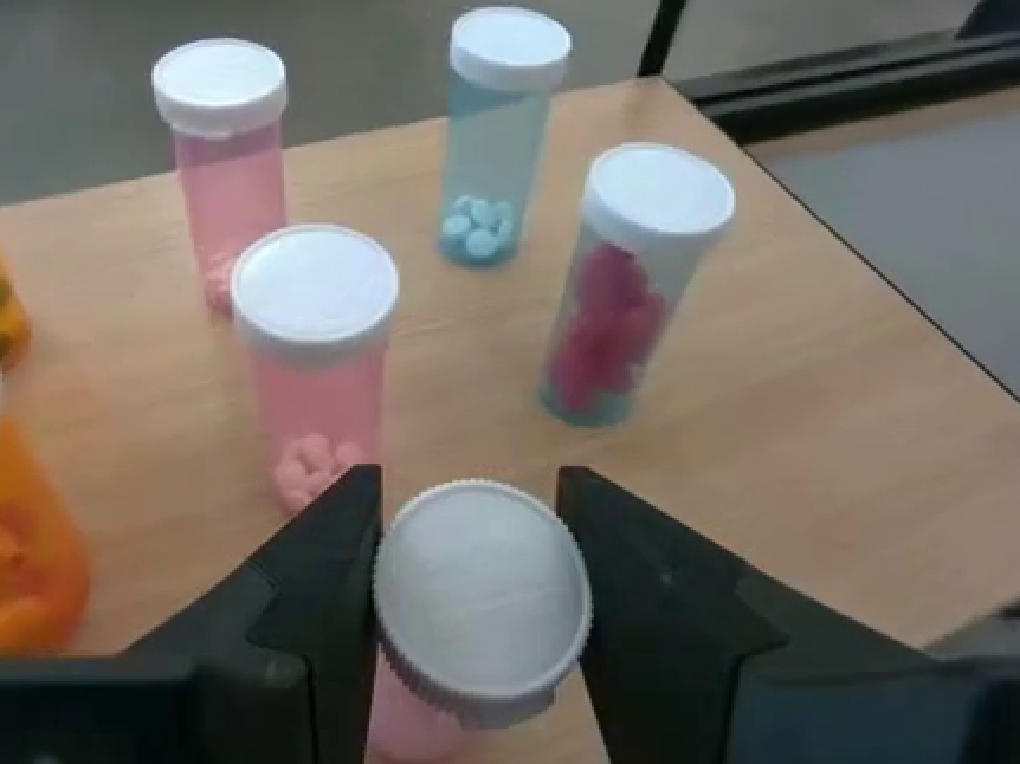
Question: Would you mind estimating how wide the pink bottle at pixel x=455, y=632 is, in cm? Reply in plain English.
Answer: The pink bottle at pixel x=455, y=632 measures 2.4 cm across.

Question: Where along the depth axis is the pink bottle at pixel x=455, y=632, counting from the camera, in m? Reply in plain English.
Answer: Seen from the camera, the pink bottle at pixel x=455, y=632 lies at a depth of 0.083 m.

